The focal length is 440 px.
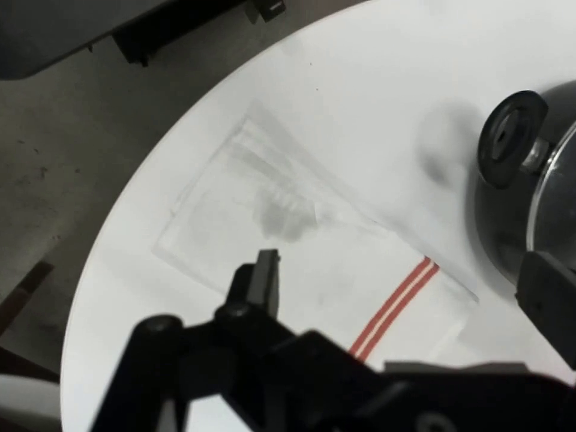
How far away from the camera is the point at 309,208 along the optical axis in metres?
0.433

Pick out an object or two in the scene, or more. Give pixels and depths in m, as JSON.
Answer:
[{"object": "towel", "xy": [332, 264], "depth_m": 0.454}]

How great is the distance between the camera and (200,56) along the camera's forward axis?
1.114m

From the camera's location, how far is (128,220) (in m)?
0.410

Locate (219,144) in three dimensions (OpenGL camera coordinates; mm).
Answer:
(-61, 64, -403)

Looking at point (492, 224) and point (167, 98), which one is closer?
point (492, 224)

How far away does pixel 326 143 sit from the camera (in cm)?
42.0

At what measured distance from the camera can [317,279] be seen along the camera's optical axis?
0.456 meters

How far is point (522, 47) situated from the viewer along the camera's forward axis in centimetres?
42.5

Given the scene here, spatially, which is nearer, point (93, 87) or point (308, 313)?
point (308, 313)

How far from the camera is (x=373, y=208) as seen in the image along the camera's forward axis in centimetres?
44.7

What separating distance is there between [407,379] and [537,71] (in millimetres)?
451

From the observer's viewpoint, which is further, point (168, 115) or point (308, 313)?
point (168, 115)

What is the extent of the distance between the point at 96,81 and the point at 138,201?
828 mm

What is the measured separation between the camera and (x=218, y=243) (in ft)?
1.404

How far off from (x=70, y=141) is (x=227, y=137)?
2.882 feet

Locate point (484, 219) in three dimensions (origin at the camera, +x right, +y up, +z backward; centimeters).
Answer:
(20.1, -0.3, -44.0)

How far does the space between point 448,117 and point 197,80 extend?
832 millimetres
